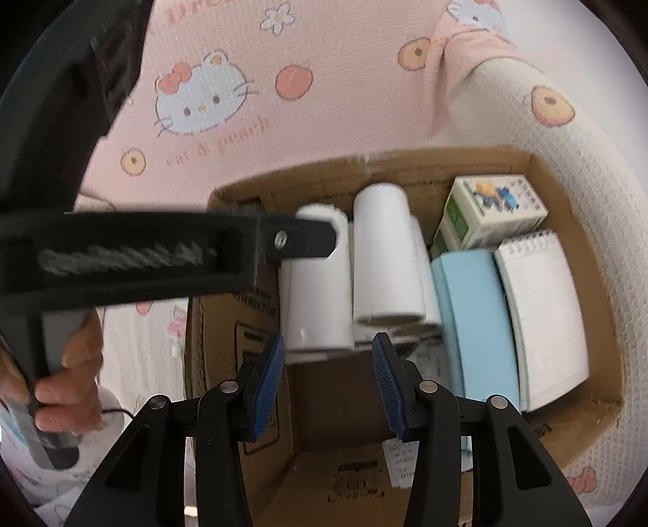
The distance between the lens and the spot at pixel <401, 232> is 6 inches.
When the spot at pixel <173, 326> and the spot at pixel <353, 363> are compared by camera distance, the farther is the spot at pixel <173, 326>.
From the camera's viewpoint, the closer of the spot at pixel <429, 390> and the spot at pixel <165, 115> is the spot at pixel <429, 390>.
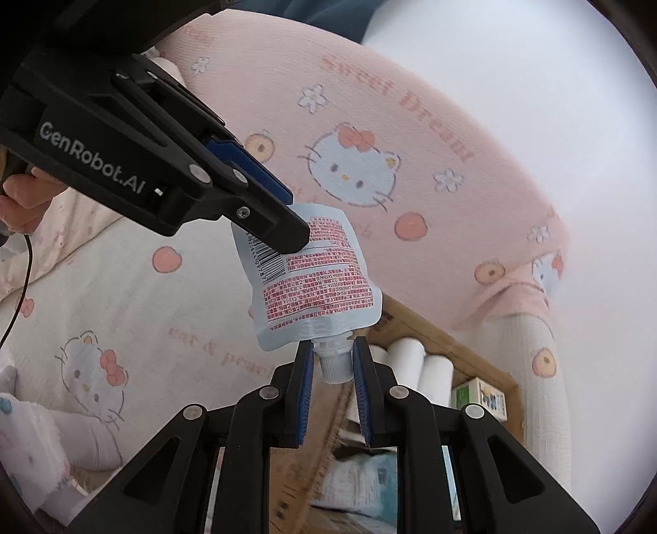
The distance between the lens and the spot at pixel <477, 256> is 20 inches.
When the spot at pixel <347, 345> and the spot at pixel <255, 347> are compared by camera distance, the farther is the spot at pixel <255, 347>.
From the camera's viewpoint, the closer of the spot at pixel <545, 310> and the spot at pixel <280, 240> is the spot at pixel <280, 240>.
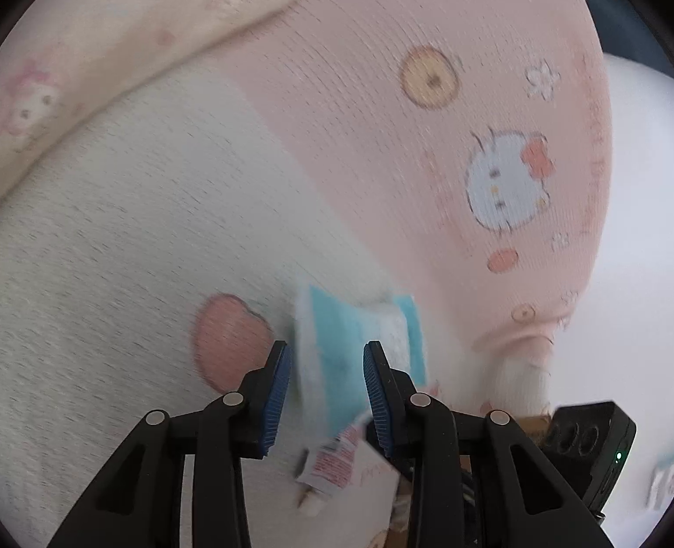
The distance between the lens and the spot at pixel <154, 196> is 4 inches.
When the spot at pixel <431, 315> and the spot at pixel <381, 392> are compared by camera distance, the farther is the spot at pixel <431, 315>.
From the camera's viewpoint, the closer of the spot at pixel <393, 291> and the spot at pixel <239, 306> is the spot at pixel <239, 306>.
